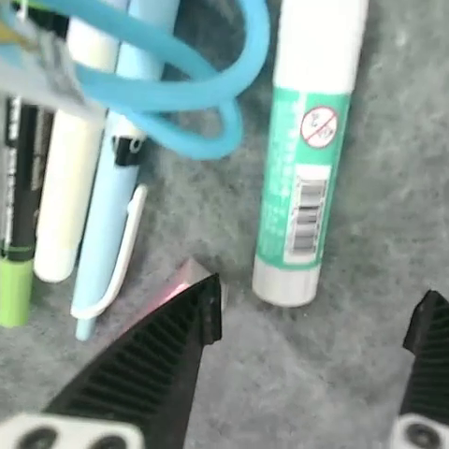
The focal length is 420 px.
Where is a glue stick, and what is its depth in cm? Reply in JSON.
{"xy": [310, 159], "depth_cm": 11.5}
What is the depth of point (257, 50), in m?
0.109
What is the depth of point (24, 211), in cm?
12.7
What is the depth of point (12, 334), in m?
0.154
